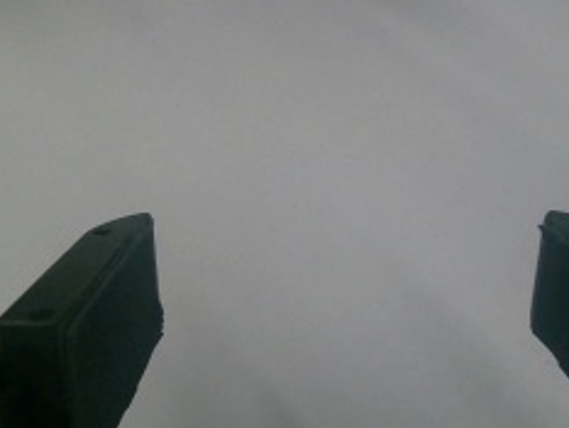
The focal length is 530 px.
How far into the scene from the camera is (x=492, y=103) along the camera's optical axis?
0.246 metres

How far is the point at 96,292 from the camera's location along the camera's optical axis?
7.3 cm

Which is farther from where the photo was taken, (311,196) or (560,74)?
(560,74)

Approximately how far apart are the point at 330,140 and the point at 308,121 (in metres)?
0.014

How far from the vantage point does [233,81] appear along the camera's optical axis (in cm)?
23.2

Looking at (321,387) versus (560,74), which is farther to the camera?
(560,74)

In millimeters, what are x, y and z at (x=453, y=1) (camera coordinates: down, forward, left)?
(-124, 303, -98)

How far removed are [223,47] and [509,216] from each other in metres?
0.146

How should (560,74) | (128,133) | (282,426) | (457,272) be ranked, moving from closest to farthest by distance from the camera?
(282,426)
(457,272)
(128,133)
(560,74)

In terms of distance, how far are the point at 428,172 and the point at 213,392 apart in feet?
0.394

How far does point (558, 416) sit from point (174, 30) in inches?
8.63

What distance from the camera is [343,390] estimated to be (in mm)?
153

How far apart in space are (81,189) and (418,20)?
0.655 ft

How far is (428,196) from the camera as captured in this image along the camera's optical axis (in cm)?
20.4

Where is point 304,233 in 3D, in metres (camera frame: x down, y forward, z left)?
(0.007, 0.185, -0.007)

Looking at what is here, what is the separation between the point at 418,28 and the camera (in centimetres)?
28.0

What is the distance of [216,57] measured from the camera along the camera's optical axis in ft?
0.793

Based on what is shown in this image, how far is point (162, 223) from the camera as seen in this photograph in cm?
18.1

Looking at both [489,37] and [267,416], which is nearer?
[267,416]

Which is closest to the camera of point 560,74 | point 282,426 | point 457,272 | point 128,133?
point 282,426

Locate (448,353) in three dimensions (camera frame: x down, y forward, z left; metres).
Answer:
(0.043, 0.164, -0.051)

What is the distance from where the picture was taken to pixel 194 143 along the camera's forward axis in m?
0.206

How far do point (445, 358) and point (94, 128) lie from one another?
0.151 m
